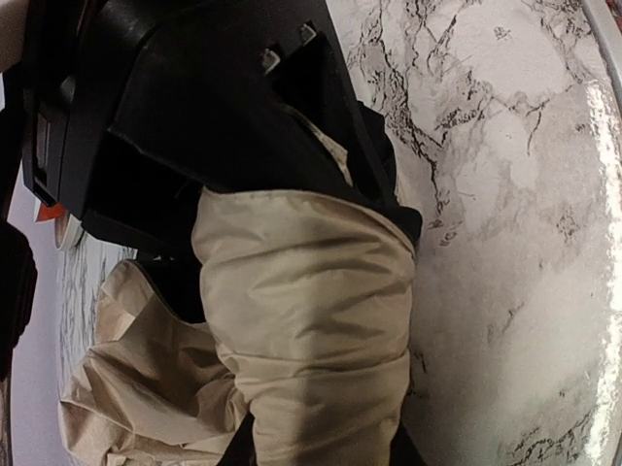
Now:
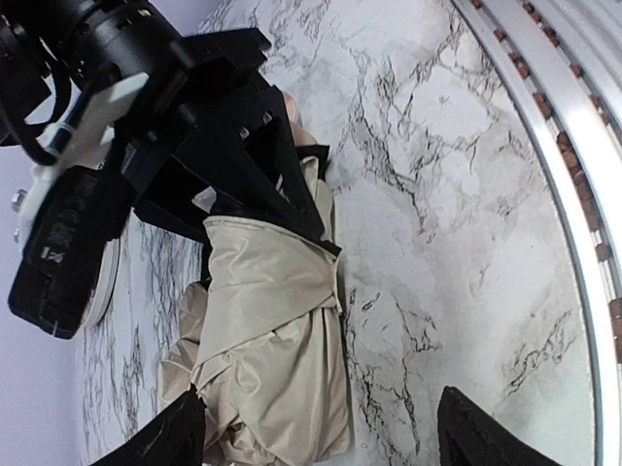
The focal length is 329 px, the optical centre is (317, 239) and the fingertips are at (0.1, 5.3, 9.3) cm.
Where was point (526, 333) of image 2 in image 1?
[545, 414]
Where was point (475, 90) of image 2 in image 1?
[551, 30]
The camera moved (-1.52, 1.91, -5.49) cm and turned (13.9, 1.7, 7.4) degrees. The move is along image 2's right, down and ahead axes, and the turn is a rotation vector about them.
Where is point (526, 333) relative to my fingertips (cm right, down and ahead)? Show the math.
In image 1: (545, 414)
Lens distortion: too large to triangulate
Estimated depth ≈ 11.4 cm
Right of the camera ≈ 8.7 cm
Down from the camera ≈ 3.9 cm
Offset = (right, down, depth) - fingertips = (8.7, 3.9, 11.4) - (0.1, 5.3, 9.3) = (8.6, -1.4, 2.1) cm
Between the fingers? no
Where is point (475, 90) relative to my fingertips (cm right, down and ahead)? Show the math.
In image 1: (551, 30)
Lens distortion: too large to triangulate
Estimated depth ≈ 15.5 cm
Right of the camera ≈ 8.8 cm
Down from the camera ≈ -8.3 cm
Offset = (right, down, depth) - fingertips = (8.8, -8.3, 15.5) - (0.1, 5.3, 9.3) = (8.7, -13.6, 6.2) cm
Between the fingers? no
